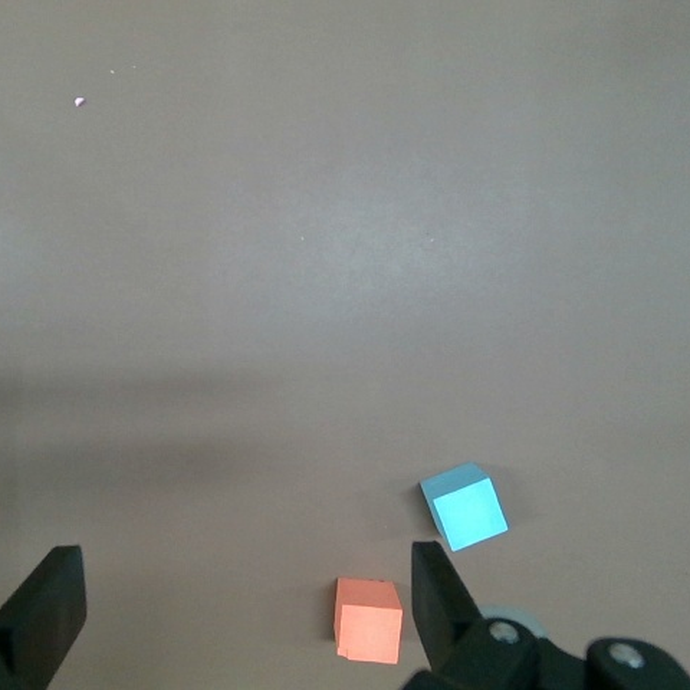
Q1. Rotate this image 180 degrees: would the blue block at (463, 503) then appear higher than the orange block at (367, 607)?
A1. No.

Q2. Measuring distance in pixels from the image's bottom edge, which of the blue block at (463, 503) or the orange block at (367, 607) is closer?
A2. The orange block.

